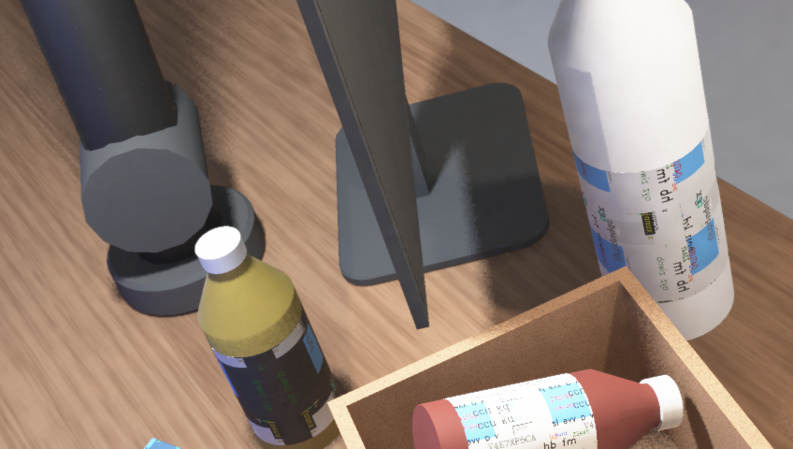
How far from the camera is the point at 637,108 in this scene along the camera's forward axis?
80.8 cm

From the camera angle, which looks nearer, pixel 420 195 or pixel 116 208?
pixel 116 208

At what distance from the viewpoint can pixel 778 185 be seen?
2386mm

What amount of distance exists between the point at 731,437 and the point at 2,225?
77.2cm

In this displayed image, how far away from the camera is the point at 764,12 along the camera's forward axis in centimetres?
278.3

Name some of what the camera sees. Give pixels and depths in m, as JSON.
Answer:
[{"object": "monitor", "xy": [450, 152], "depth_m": 1.149}]

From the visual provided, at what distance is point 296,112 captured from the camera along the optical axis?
1.276 metres

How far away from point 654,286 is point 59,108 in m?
0.736

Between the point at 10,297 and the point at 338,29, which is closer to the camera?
the point at 338,29

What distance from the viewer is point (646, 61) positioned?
0.789 meters

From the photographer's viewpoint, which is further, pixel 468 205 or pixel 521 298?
pixel 468 205

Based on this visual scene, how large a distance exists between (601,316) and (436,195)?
302 millimetres

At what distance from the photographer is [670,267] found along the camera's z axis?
0.890 metres

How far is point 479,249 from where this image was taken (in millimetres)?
1047

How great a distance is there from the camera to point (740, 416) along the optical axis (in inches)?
28.44

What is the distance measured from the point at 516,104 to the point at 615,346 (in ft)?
1.216

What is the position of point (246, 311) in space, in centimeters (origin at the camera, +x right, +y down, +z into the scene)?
(-9.6, 5.5, 86.9)

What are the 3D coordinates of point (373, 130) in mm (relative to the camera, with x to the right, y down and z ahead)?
(-13, -54, 783)
